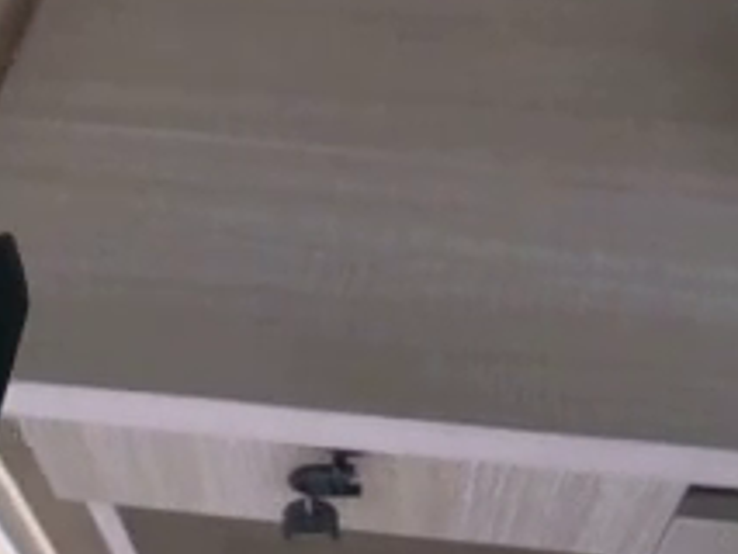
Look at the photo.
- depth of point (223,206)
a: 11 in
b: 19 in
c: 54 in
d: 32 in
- b
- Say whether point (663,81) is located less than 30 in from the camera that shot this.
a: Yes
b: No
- a
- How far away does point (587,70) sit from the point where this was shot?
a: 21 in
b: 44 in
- a
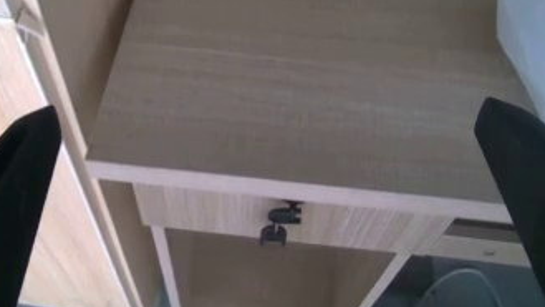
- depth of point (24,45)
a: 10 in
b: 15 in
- b
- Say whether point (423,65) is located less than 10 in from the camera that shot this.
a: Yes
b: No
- b
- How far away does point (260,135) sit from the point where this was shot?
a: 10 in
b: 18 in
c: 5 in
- b
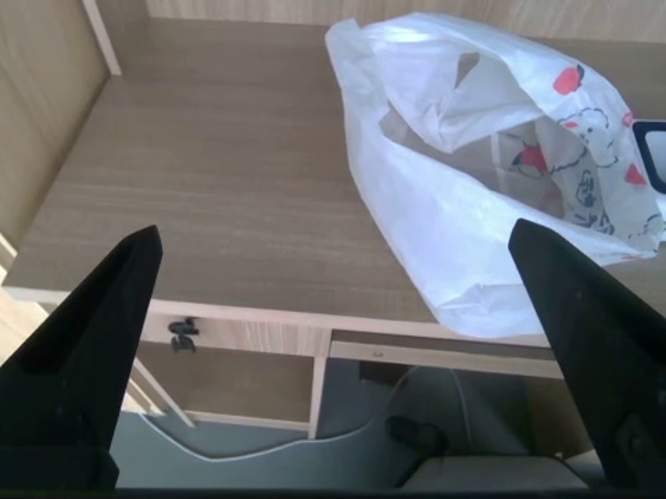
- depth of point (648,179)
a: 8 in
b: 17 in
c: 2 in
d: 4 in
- b
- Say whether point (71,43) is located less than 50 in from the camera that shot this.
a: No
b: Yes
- b
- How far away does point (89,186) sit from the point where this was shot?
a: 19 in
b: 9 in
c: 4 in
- a
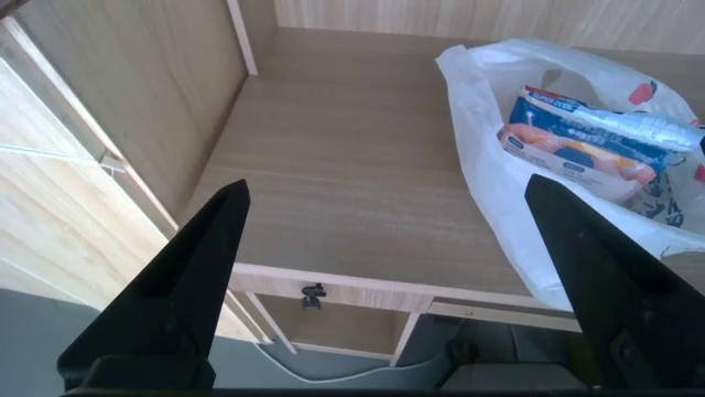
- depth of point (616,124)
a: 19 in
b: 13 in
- b
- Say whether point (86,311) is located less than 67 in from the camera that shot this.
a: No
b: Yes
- b
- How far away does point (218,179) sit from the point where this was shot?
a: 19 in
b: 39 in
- a
